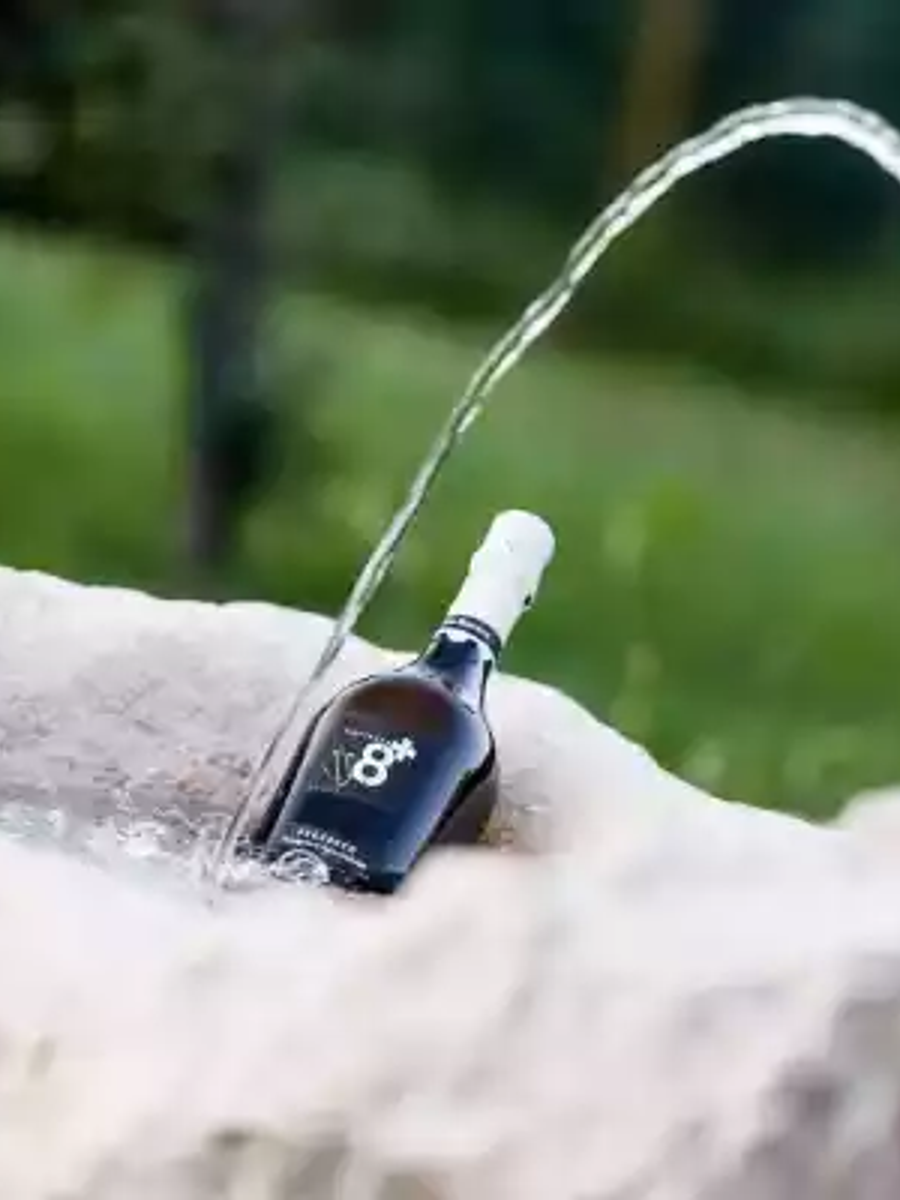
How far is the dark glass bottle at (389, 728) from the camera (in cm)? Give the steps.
Edge pixels: (531, 512), (336, 886)
Physical size ≈ 19.4 cm
Size in the image = √((531 - 336)² + (886 - 512)²) = 422 px
Focal length ≈ 4690 px
Depth = focal length · physical size / size in the image = 4690 · 19.4 / 422 = 215.6 cm
